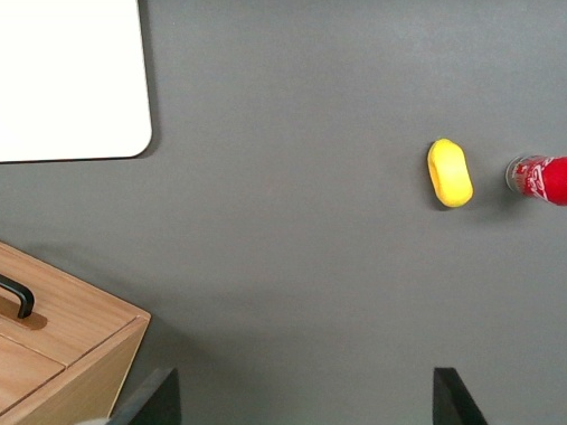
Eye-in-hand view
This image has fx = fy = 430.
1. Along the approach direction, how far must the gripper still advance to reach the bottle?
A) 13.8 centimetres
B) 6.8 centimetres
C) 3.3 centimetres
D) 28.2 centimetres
D) 28.2 centimetres
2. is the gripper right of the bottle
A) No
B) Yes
A) No
